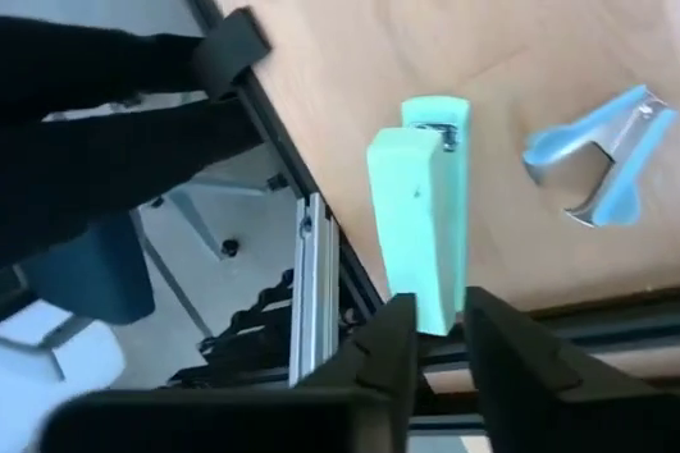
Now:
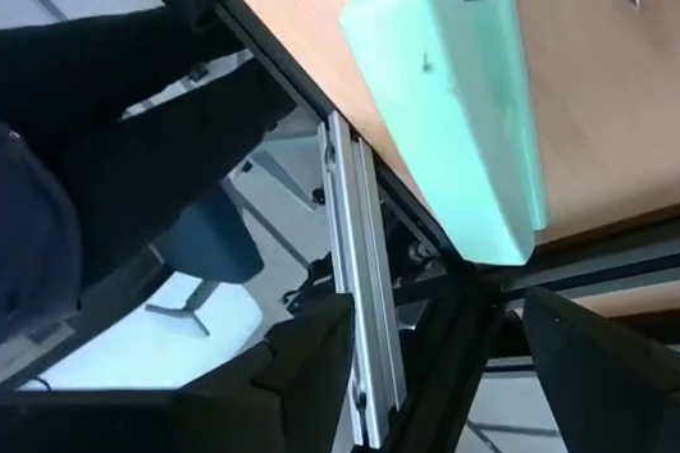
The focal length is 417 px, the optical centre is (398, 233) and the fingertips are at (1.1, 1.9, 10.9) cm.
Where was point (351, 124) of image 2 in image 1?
[327, 205]
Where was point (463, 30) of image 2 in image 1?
[440, 174]
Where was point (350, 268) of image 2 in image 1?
[308, 323]
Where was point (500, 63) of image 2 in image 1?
[453, 195]
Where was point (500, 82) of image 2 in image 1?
[451, 206]
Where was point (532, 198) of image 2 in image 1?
[456, 286]
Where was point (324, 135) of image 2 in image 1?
[303, 208]
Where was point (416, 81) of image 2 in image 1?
[407, 201]
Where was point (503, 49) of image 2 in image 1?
[457, 187]
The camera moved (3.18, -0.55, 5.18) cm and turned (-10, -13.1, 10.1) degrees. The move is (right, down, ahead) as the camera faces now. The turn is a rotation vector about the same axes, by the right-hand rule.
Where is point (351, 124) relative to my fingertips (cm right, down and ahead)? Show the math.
In image 1: (327, 205)
Lens distortion: small
With the camera's turn undone = (327, 205) rotated by (10, 13.1, -10.1) degrees = (412, 136)
Parallax in x = 412 − 351 = 61 px
Pixels from centre = 412 − 398 = 14 px
Depth = (focal length × move right − pixels from centre × move ahead) / parallax = (417 × 3.18 − 14 × 5.18) / 61 = (1326.06 − 72.52) / 61 = 1253.54 / 61 = 20.5 cm
Right of the camera = (x − centre x) × depth / focal length = (351 − 398) × 20.5 / 417 = -2.3 cm
Down from the camera = (y − centre y) × depth / focal length = (124 − 233) × 20.5 / 417 = -5.4 cm
From the fingertips = (right, down, depth) − fingertips = (-2.3, -5.4, 20.5) − (1.1, 1.9, 10.9) = (-3.4, -7.3, 9.6) cm
Between the fingers? no
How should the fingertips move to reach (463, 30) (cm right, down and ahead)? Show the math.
In image 1: (440, 174)
Lens distortion: small
With the camera's turn undone = (440, 174) rotated by (10, 13.1, -10.1) degrees = (525, 76)
Parallax in x = 525 − 463 = 62 px
Pixels from centre = 525 − 398 = 127 px
Depth = (focal length × move right − pixels from centre × move ahead) / parallax = (417 × 3.18 − 127 × 5.18) / 62 = (1326.06 − 657.86) / 62 = 668.2 / 62 = 10.8 cm
Right of the camera = (x − centre x) × depth / focal length = (463 − 398) × 10.8 / 417 = 1.7 cm
Down from the camera = (y − centre y) × depth / focal length = (30 − 233) × 10.8 / 417 = -5.3 cm
From the fingertips = (right, down, depth) − fingertips = (1.7, -5.3, 10.8) − (1.1, 1.9, 10.9) = (0.6, -7.2, -0.1) cm
Between the fingers? no
